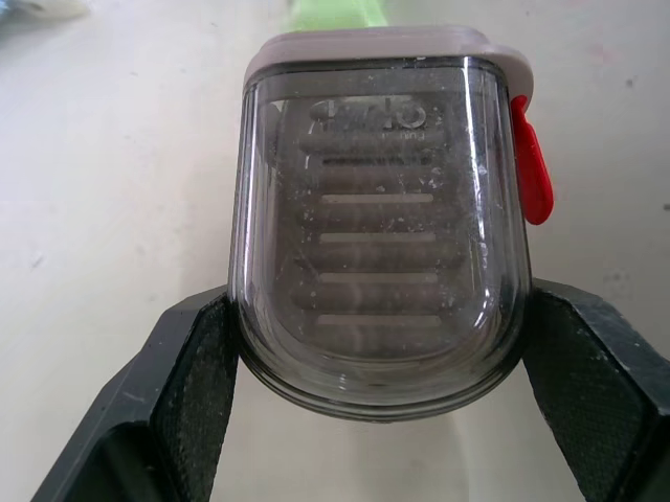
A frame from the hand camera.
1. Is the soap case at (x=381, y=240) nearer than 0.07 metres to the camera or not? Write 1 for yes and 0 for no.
0
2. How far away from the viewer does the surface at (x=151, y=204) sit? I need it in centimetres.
18.0 centimetres.
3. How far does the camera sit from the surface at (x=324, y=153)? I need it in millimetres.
95 millimetres.
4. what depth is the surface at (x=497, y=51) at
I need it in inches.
3.8 inches.
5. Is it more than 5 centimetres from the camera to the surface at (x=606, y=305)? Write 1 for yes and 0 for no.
1
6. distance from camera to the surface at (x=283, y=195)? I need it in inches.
3.7 inches.
